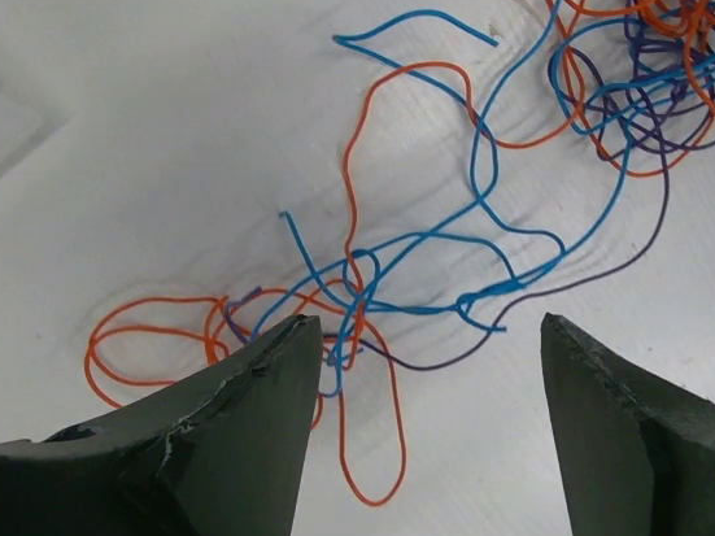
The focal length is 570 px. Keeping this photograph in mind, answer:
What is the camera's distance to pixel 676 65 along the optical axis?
0.218 metres

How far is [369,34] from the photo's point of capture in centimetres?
21.6

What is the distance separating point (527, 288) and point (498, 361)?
0.118 feet

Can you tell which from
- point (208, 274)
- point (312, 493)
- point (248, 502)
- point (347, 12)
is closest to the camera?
point (248, 502)

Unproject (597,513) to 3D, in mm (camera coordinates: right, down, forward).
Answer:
(42, 43, 94)

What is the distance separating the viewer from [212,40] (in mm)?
216

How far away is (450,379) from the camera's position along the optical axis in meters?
0.253

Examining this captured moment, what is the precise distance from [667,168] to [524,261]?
0.246 ft

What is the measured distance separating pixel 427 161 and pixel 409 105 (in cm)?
2.3

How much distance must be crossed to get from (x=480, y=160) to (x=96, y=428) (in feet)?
0.603

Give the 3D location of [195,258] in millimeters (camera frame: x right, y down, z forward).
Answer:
(-64, -4, 236)

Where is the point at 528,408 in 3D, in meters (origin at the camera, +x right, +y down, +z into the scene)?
(0.081, 0.066, 0.258)

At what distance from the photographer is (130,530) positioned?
0.064m

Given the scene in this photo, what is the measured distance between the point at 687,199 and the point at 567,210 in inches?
2.24

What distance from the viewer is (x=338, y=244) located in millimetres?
236

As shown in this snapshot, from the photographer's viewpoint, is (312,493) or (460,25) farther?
(312,493)

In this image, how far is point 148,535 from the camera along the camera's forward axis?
6.7cm

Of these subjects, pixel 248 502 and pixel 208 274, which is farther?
pixel 208 274

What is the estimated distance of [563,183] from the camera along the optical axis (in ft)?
0.760

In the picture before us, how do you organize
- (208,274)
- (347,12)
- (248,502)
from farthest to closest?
(208,274)
(347,12)
(248,502)

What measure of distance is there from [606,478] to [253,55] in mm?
190

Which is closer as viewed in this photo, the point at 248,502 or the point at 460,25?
the point at 248,502

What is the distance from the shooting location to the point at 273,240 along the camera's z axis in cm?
23.5
